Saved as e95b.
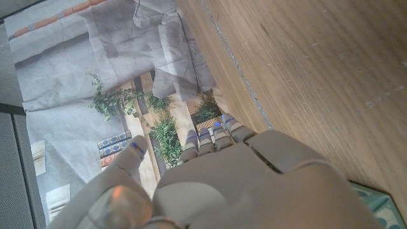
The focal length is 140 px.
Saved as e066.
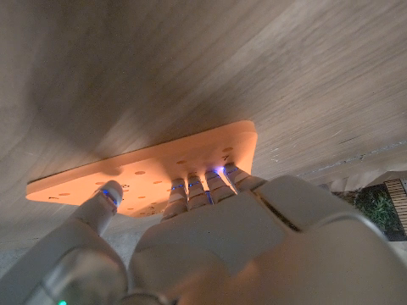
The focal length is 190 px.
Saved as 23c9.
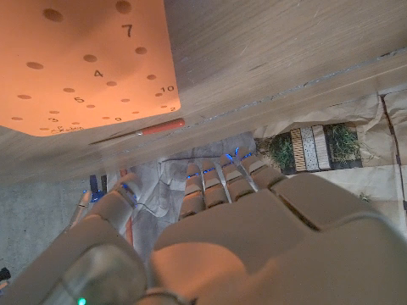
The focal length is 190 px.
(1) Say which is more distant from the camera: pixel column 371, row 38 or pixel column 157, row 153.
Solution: Pixel column 157, row 153.
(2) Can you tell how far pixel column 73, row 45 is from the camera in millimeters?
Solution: 141 millimeters.
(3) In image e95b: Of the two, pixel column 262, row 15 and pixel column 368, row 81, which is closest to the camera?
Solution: Pixel column 368, row 81.
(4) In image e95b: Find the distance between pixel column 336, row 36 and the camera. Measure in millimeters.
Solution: 127 millimeters.
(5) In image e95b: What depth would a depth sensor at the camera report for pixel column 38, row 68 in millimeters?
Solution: 661 millimeters.
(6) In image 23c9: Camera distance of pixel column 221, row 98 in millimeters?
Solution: 316 millimeters.
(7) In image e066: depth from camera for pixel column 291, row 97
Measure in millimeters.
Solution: 81 millimeters.
